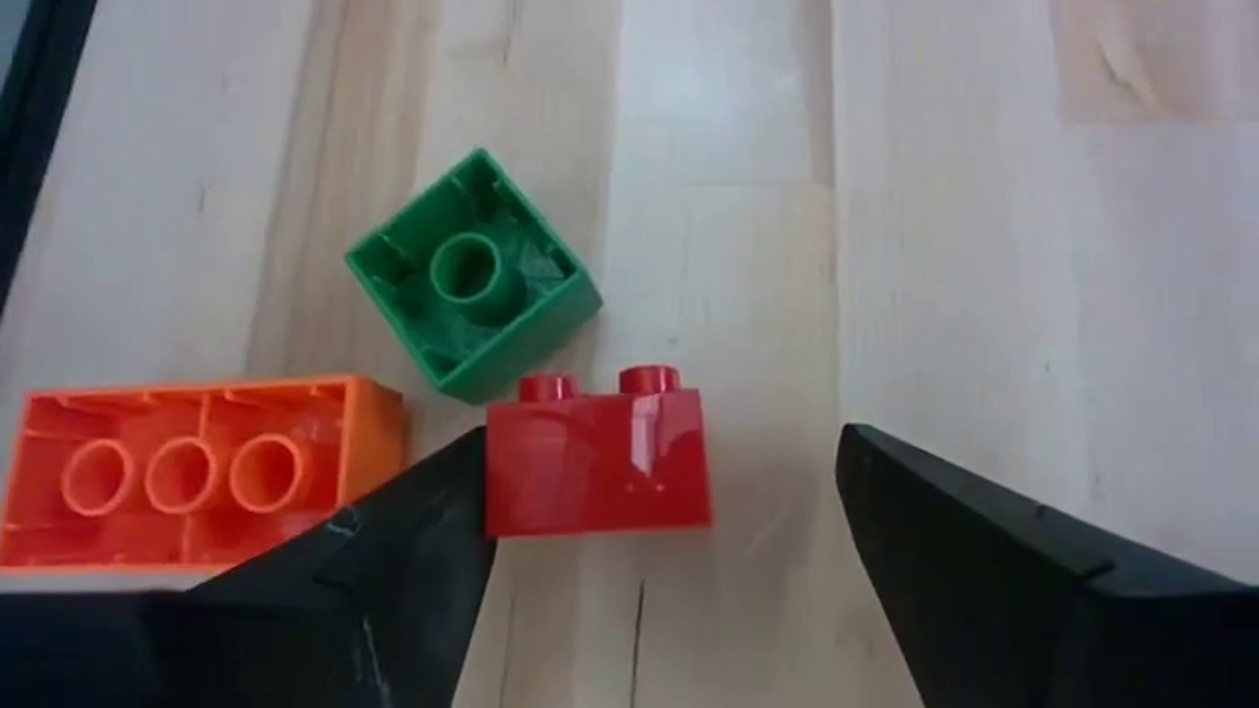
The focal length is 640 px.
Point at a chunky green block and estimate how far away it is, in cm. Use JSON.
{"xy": [475, 278], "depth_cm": 11.9}
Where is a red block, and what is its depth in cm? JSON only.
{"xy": [597, 455], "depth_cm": 9.2}
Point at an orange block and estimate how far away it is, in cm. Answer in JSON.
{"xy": [172, 478], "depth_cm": 11.1}
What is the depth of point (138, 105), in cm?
15.8
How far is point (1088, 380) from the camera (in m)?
0.116
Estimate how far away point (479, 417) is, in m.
0.127
